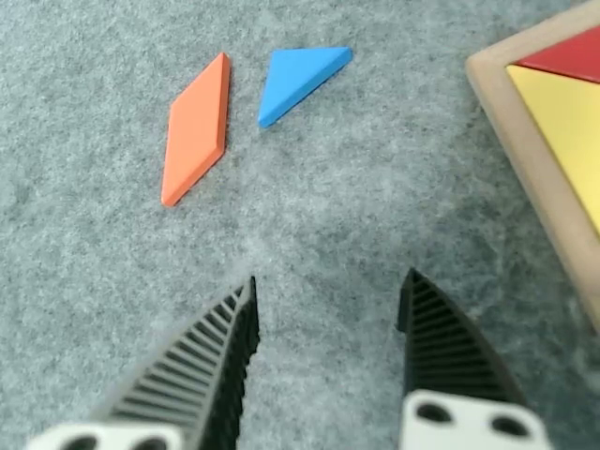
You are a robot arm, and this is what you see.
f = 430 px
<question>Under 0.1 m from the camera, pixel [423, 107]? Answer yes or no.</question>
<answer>no</answer>
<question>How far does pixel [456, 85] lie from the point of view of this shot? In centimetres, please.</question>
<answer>about 17.0 cm</answer>
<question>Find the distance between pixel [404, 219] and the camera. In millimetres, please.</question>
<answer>about 166 mm</answer>
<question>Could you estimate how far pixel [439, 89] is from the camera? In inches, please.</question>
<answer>about 6.8 in</answer>
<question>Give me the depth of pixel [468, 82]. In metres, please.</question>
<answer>about 0.170 m</answer>
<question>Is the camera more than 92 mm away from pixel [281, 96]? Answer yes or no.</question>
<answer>yes</answer>
